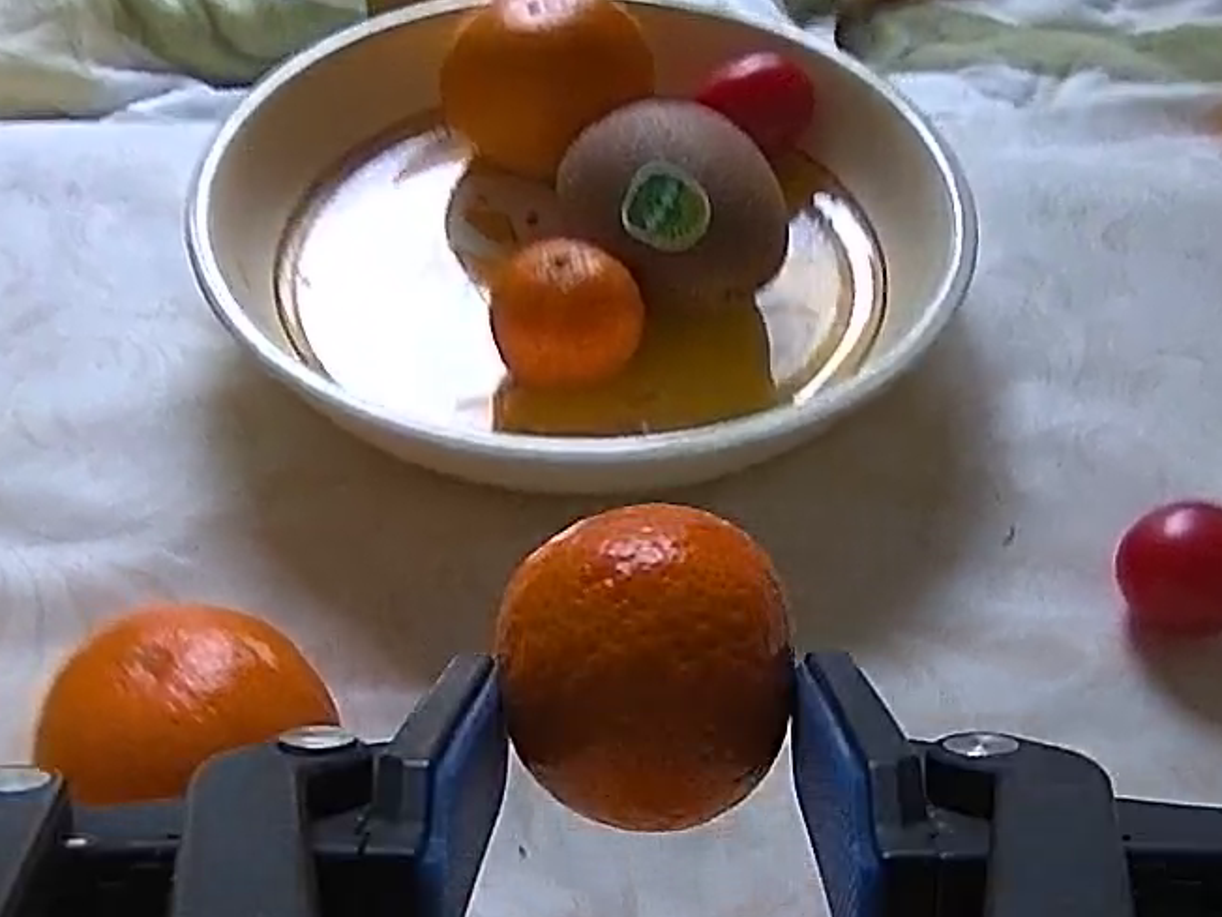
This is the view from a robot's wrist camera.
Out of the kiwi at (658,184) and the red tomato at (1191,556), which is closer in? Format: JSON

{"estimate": "red tomato"}

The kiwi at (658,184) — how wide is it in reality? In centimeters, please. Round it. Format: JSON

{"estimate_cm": 6}

